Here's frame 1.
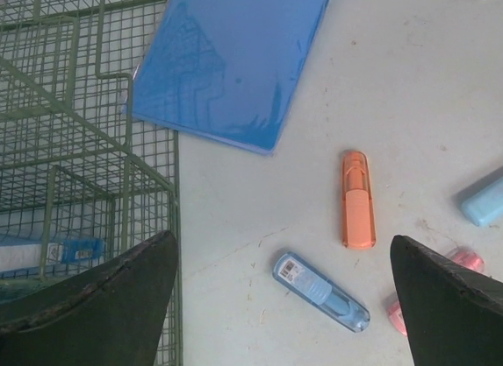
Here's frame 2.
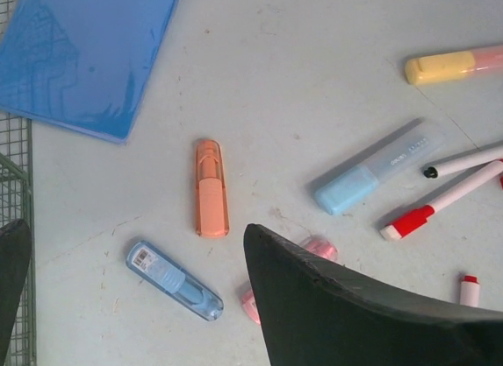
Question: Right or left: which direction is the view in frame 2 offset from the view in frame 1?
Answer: right

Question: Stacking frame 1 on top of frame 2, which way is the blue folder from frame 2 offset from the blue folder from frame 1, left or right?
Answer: left

